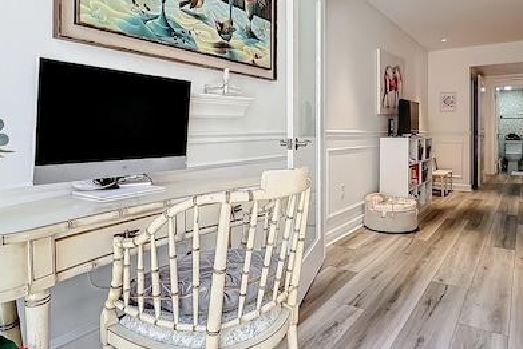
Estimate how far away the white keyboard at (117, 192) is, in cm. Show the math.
Edge pixels: (76, 196), (164, 187)
Physical size: about 32.1 cm
Size in pixels = sqrt((164 - 76)^2 + (196 - 187)^2) = 88 px
Focal length: about 370 px
Depth = focal length * physical size / size in pixels = 370 * 32.1 / 88 = 135.0 cm
